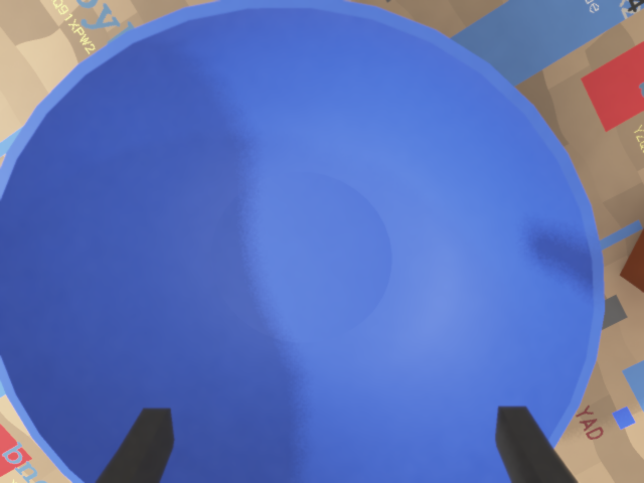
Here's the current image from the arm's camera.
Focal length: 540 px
In this image, the depth of the bowl at <293, 252> is roughly 21.3 centimetres.
In this image, the depth of the spot at pixel <70, 4> is roughly 19.2 centimetres.
In this image, the depth of the spot at pixel <487, 100> is roughly 14.6 centimetres.
In this image, the depth of the spot at pixel <543, 316> is roughly 17.4 centimetres.
In this image, the depth of the spot at pixel <391, 448> is roughly 20.6 centimetres.
